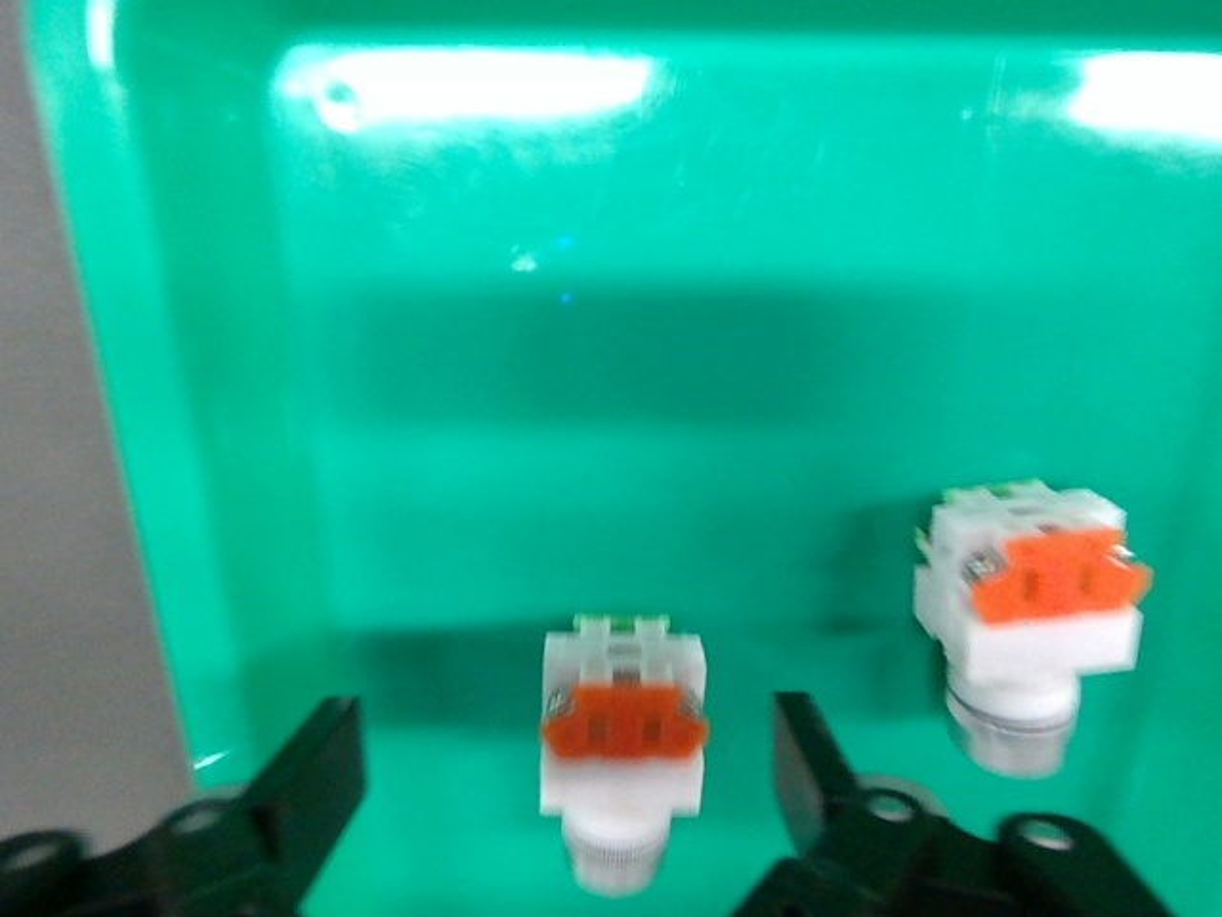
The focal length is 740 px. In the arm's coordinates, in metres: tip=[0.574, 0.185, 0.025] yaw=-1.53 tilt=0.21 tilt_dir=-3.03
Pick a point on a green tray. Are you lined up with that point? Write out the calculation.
Green tray: at (510, 316)
Going straight down, the gripper lands at: (570, 746)
Error right in the image ≈ -0.010 m
Error up in the image ≈ 0.092 m
Image right, in the arm's axes = (cos(yaw), sin(yaw)) = (cos(-1.53), sin(-1.53)) = (0.041, -0.999)
Image up, in the arm's axes = (-sin(yaw), cos(yaw)) = (0.999, 0.041)
Move = error right * image right + error up * image up = -0.010 * (0.041, -0.999) + 0.092 * (0.999, 0.041) = (0.091, 0.014) m
New position = tip + move = (0.574, 0.185) + (0.091, 0.014) = (0.665, 0.199) m
Length of the move = sqrt(0.091^2 + 0.014^2) = 0.092 m
Lined up (within 0.02 m)? 0.092 >= 0.02, so no
